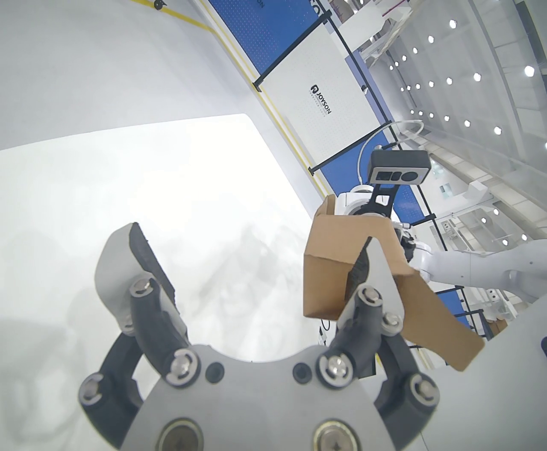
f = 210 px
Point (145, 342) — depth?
0.06 metres
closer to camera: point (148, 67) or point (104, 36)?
Point (104, 36)
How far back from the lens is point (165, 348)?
0.06 metres
